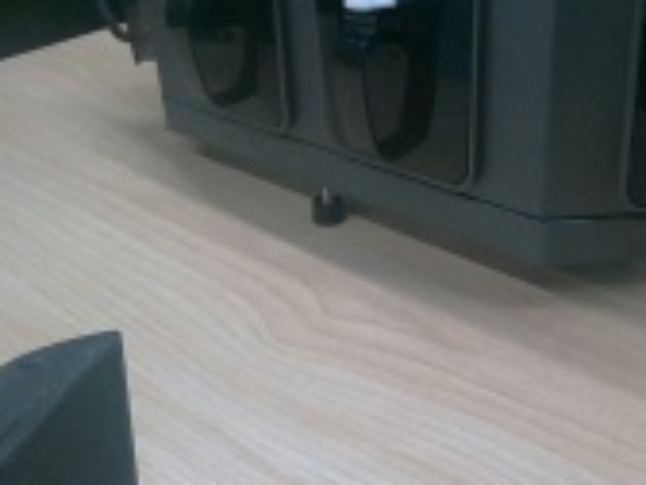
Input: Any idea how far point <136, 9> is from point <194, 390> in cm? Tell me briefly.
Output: The Euclidean distance from point <136, 9> to point <194, 390> measures 28.2 centimeters.
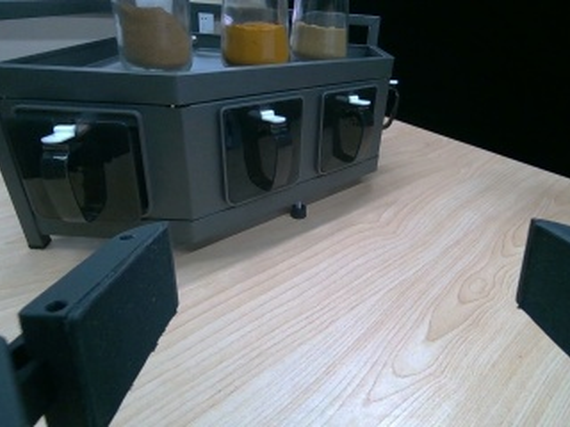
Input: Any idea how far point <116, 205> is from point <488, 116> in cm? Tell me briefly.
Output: The Euclidean distance from point <116, 205> to point <488, 116> measures 91.1 centimeters.
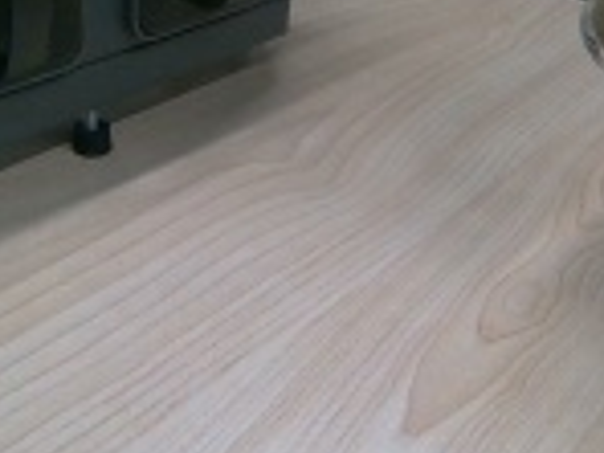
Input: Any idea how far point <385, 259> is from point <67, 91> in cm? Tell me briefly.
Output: The Euclidean distance from point <385, 259> to point <67, 91> measures 13.8 centimeters.
